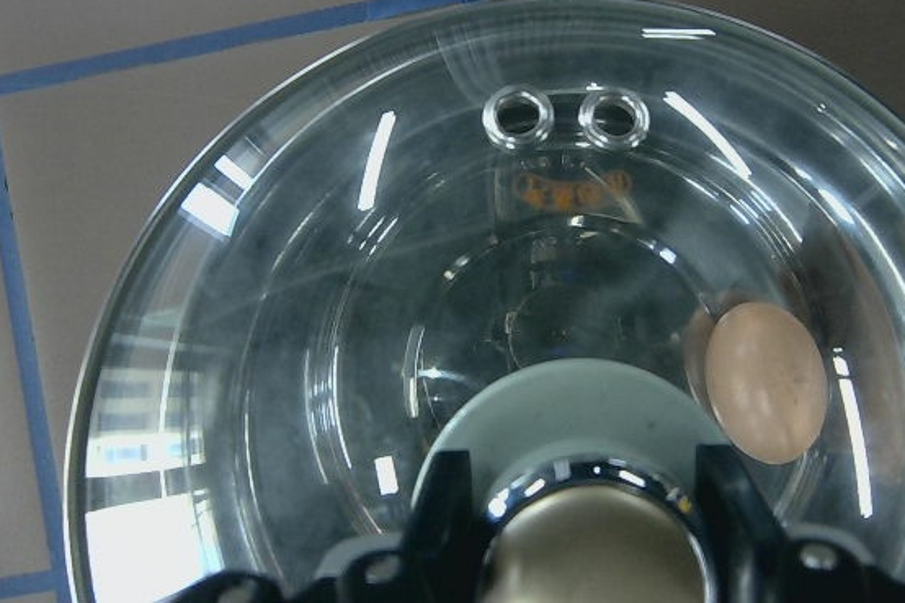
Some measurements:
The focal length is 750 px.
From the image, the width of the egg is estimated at 4.1 centimetres.
